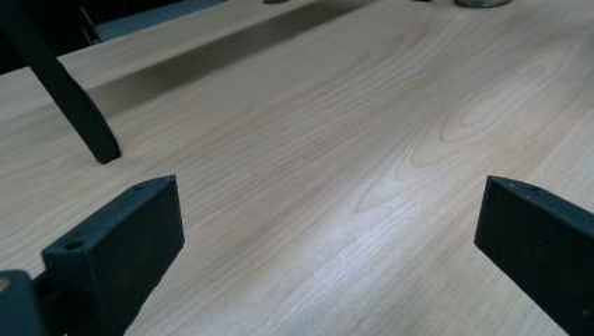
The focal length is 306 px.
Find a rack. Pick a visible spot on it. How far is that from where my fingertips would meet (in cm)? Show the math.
Where the fingertips would meet: pixel (322, 188), depth ≈ 11.4 cm
Rack: pixel (66, 89), depth ≈ 19.1 cm
Forward = object depth - fingertip depth = 19.1 - 11.4 = 7.7 cm
Right of the fingertips ≈ -15.5 cm
Down from the fingertips ≈ -5.7 cm
Straight-line distance = √(forward² + right² + down²) = √(7.7² + (-15.5)² + (-5.7)²) = 18.2 cm
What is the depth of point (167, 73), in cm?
33.9
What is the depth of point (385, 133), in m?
0.220
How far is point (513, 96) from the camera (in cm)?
23.7
